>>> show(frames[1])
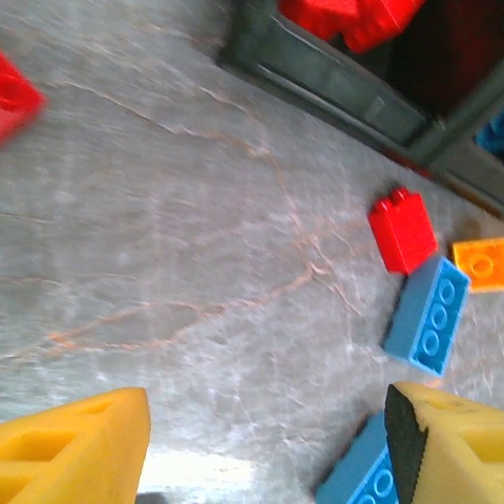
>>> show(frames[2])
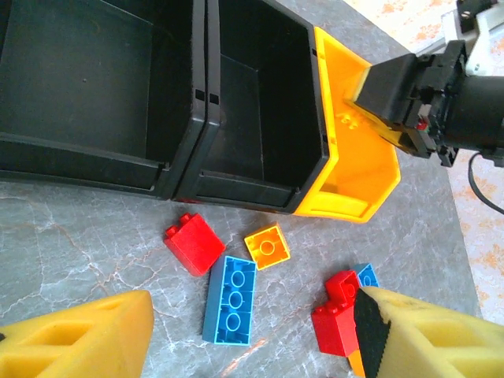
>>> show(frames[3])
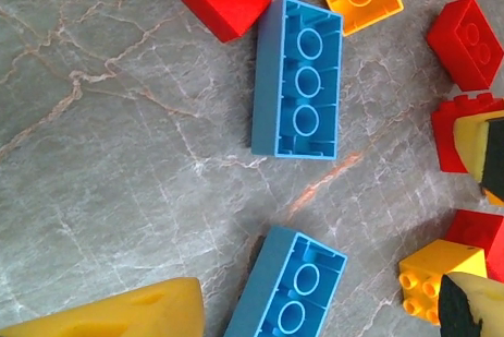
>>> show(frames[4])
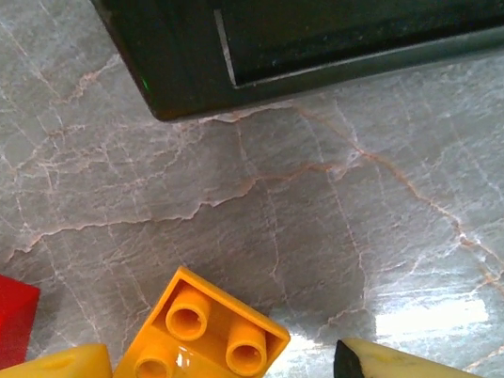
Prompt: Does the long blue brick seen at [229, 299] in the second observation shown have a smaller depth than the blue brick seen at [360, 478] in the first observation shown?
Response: no

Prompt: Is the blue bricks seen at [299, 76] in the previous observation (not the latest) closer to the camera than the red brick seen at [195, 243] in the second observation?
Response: yes

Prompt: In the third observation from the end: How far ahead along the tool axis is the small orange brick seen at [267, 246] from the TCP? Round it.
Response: 16cm

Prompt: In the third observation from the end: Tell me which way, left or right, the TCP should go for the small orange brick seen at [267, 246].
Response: right

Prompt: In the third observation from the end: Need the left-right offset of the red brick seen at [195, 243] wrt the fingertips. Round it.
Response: 4cm to the left

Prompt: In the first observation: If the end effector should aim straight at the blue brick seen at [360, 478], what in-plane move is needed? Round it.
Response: 5cm to the right; 12cm down

